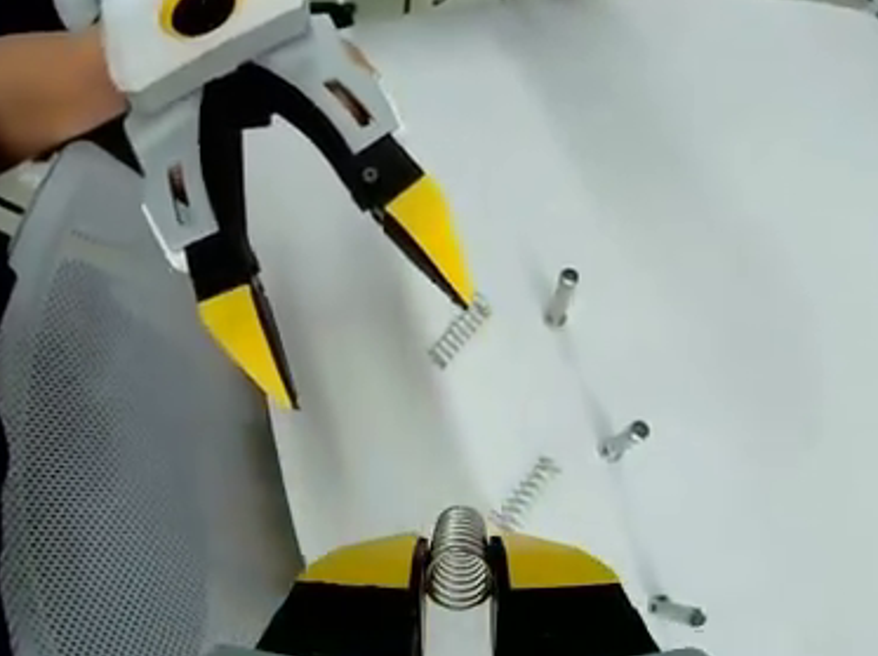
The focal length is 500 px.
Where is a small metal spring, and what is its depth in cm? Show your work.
Position in the image: (460, 330)
Endpoints: (433, 362), (485, 302)
Apparent span = sqrt((485 - 433)^2 + (362 - 302)^2) = 79 px
Real span: about 5.6 cm
Depth = focal length * real span / apparent span = 500 * 5.6 / 79 = 35.4 cm
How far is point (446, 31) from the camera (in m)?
0.508
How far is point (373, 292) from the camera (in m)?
0.358
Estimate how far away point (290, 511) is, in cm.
30.8
